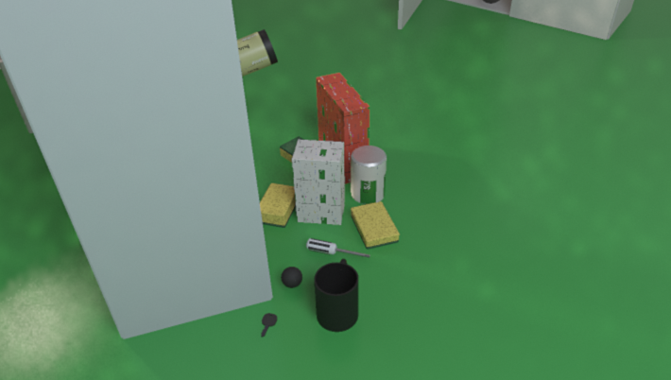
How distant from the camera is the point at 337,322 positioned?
0.97m

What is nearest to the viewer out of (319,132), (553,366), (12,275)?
(553,366)

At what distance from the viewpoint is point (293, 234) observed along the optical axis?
1.18 m

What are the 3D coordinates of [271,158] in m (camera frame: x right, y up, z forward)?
(-0.153, 0.076, 1.388)

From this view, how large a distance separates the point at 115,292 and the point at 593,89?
4.481ft

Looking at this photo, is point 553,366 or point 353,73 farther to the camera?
point 353,73

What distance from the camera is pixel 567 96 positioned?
5.212 ft

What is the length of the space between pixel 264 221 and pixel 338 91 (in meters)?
0.32

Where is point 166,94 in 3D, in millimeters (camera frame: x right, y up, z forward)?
(-216, 123, 748)

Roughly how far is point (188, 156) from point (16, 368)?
18.87 inches

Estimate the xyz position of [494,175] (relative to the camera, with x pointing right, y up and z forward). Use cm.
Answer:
(36.9, 3.4, 132.0)

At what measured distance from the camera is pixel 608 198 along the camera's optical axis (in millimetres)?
1246

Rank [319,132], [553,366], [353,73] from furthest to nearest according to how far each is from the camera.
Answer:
[353,73], [319,132], [553,366]

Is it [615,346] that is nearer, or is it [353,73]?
[615,346]

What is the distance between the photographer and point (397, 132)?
4.801 ft

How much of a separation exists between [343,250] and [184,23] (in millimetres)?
562

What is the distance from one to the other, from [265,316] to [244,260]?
0.387ft

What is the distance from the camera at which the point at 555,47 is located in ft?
6.00

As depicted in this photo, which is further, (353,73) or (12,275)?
(353,73)

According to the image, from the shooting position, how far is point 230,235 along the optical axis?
36.44 inches

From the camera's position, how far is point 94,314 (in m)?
1.03

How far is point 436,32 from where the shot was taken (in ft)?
6.32

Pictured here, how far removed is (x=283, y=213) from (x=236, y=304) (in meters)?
0.23
